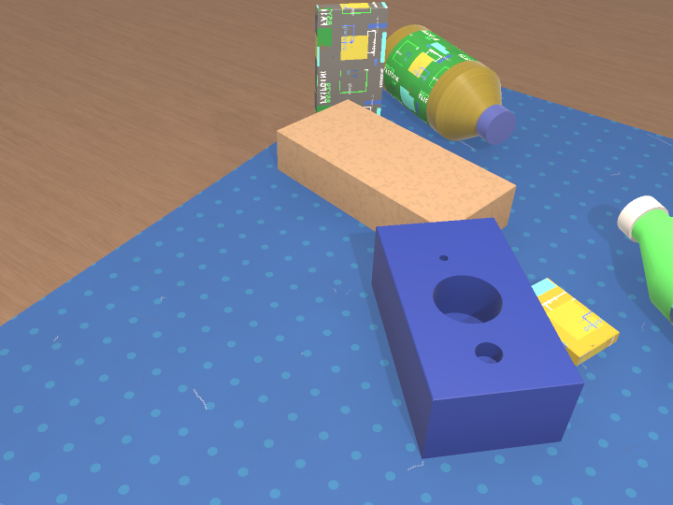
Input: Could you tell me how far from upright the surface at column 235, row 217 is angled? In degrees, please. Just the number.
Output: 90
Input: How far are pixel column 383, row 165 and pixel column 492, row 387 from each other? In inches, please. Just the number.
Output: 9
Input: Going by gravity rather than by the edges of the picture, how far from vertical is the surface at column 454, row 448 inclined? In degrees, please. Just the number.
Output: 0
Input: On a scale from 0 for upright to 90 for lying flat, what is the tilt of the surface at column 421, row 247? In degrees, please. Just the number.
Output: 90
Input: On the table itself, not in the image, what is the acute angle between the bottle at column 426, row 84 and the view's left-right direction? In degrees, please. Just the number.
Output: 62
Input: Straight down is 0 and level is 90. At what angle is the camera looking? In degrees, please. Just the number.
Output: 50
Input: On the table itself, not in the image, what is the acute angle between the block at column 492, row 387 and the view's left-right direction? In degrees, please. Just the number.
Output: 81
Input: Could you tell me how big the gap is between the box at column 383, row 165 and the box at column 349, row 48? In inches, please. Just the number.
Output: 1
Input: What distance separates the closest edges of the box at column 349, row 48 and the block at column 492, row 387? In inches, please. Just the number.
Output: 9
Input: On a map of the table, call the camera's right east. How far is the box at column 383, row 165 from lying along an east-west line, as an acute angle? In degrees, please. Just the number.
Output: 46
